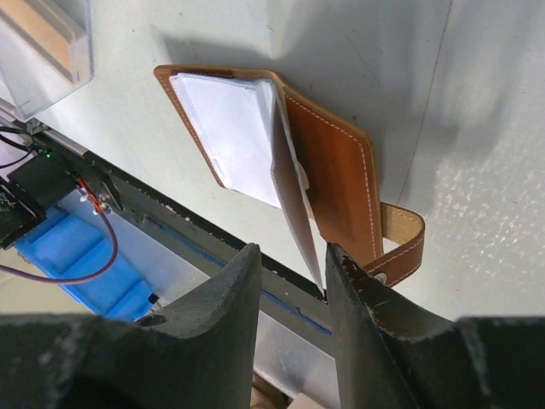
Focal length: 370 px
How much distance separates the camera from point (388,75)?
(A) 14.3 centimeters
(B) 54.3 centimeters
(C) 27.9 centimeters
A
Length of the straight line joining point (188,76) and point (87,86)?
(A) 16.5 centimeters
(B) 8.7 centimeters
A
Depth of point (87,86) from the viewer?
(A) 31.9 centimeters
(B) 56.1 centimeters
A
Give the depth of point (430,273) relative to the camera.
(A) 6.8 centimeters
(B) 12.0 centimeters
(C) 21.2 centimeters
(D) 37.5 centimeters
C
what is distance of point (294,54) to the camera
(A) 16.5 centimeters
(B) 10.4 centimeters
A
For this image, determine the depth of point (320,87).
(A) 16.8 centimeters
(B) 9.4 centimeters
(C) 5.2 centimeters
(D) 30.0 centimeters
A
